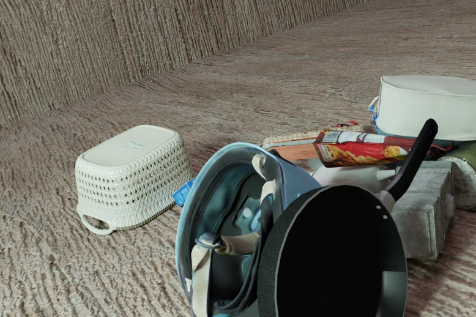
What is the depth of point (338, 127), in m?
1.139
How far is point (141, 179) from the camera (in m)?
1.091
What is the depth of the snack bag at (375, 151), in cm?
88.0
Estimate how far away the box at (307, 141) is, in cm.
98.7
